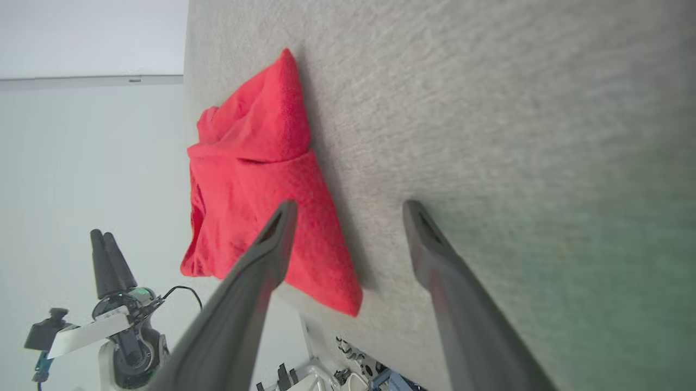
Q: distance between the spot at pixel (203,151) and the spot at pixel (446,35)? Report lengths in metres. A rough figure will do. 0.20
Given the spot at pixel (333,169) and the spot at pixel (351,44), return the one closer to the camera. spot at pixel (351,44)
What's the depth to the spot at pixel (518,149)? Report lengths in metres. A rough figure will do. 0.07
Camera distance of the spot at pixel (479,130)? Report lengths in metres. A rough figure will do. 0.07
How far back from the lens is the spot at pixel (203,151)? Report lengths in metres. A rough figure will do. 0.21
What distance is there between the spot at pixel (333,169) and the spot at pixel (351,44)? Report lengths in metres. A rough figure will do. 0.06
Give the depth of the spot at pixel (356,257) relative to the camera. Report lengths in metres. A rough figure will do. 0.14
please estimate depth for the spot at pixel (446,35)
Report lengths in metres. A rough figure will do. 0.07
